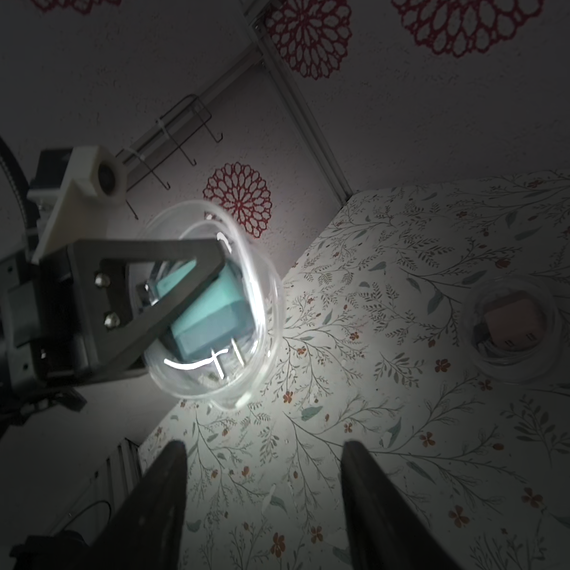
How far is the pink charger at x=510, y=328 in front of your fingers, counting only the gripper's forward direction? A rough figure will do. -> approx. 20 centimeters
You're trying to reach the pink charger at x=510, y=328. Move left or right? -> right
